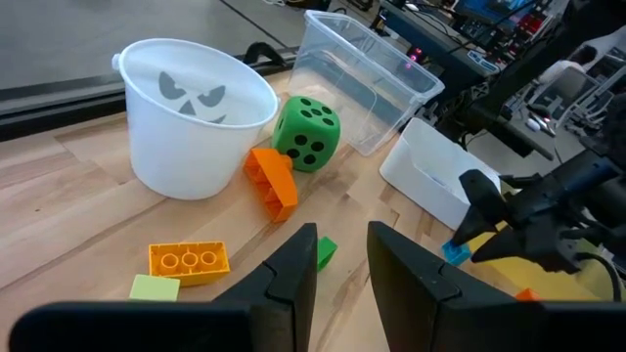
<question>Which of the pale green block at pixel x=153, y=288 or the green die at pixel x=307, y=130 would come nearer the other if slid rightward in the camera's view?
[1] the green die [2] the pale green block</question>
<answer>2</answer>
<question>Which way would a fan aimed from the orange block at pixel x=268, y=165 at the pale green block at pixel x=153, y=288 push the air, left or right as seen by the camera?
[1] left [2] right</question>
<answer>1</answer>
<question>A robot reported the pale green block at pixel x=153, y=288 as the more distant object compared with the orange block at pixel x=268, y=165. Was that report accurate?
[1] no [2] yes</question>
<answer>1</answer>
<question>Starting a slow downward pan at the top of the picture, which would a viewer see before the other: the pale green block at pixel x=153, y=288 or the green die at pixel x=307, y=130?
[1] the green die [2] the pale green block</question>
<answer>1</answer>
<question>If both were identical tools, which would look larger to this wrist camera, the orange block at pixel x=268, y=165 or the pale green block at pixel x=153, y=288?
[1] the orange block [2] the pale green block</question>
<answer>2</answer>
